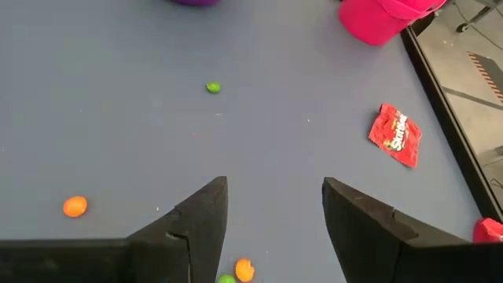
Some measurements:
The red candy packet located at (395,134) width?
2.8 in
